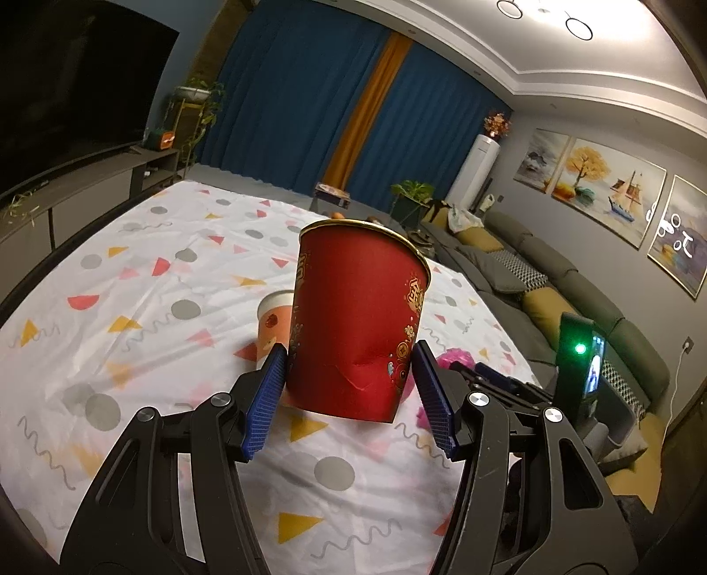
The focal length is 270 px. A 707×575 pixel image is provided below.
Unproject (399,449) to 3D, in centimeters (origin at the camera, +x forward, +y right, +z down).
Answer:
(20.4, 4.3, 14.9)

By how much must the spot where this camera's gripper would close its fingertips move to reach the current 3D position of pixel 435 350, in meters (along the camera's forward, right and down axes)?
(0.229, 0.118, 0.063)

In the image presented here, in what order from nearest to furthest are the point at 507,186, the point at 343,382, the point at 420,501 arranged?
the point at 343,382, the point at 420,501, the point at 507,186

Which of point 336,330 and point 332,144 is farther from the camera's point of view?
point 332,144

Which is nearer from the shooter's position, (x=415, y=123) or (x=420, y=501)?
(x=420, y=501)

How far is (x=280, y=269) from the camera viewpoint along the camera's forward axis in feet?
1.213

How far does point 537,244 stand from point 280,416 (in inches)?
103.25

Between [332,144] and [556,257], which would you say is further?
[332,144]

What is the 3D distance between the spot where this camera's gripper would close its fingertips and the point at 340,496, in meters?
0.123

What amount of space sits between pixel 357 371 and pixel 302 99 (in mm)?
3224

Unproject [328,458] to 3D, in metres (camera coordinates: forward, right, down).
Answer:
(0.176, -0.017, 0.136)

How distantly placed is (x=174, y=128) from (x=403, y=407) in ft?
7.539

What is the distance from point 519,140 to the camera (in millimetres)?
2616

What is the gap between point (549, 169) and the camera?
216.3 cm

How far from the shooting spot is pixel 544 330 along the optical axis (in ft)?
4.836

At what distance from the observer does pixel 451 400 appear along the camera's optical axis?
0.077 metres

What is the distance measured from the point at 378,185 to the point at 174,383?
331.4cm

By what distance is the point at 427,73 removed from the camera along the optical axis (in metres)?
2.475

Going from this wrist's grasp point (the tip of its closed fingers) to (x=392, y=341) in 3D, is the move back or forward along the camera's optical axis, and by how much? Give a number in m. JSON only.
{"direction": "back", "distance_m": 0.021}

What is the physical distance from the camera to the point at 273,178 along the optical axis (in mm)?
2929

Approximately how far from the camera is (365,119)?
108.05 inches

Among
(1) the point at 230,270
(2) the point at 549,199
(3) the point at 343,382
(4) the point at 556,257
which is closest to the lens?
(3) the point at 343,382

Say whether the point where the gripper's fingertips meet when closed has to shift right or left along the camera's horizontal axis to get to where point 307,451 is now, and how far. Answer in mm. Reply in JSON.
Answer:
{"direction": "left", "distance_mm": 33}

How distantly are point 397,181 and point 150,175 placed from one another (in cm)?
273.2

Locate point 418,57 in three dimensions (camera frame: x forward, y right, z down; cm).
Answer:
(234.8, 81.8, -271.5)

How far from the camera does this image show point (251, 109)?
2.454 m

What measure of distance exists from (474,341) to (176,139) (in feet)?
7.611
